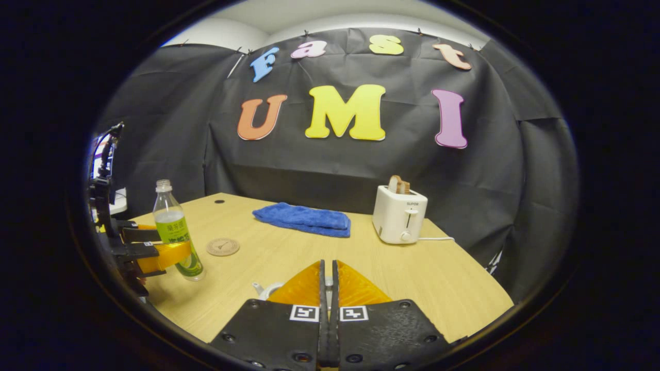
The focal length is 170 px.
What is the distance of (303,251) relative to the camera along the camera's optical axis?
1.291 feet

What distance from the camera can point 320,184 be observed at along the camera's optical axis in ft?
2.321

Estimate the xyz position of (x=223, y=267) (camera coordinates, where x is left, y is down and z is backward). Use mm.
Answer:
(235, 191, -261)

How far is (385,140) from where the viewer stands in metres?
0.604

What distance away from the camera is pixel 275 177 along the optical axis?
753 mm

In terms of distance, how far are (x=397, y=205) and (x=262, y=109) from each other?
0.839 m

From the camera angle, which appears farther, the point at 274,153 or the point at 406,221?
the point at 274,153

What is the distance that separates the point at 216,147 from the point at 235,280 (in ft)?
3.068

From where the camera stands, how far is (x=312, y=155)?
69.6 cm

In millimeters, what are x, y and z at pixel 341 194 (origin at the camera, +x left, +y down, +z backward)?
(-44, 22, -696)

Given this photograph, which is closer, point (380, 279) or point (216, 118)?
point (380, 279)

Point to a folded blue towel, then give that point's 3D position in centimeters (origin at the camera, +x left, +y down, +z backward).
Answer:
(304, 218), at (9.1, 11.3, -55.7)

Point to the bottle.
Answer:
[178,237]

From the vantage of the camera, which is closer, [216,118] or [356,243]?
[356,243]

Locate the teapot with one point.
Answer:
(264,289)

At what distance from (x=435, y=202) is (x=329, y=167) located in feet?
1.612

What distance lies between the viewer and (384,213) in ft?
1.566

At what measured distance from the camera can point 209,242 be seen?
331mm

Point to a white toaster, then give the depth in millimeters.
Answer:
(399, 215), 423 millimeters

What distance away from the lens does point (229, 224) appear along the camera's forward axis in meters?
0.473

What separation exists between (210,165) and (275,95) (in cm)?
63.2
